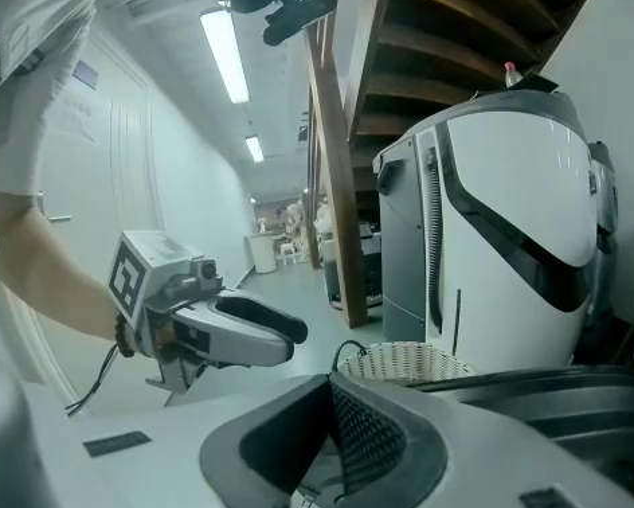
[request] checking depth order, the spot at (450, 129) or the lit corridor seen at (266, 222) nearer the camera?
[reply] spot at (450, 129)
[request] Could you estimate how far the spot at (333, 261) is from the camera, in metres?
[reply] 1.65
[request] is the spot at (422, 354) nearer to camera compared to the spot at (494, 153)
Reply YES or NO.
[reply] NO
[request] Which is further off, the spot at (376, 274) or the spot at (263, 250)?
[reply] spot at (263, 250)
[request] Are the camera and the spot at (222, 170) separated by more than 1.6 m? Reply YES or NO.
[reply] YES
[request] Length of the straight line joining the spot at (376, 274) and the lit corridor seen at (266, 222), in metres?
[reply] 3.14
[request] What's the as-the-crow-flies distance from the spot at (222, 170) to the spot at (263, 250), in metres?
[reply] 1.55
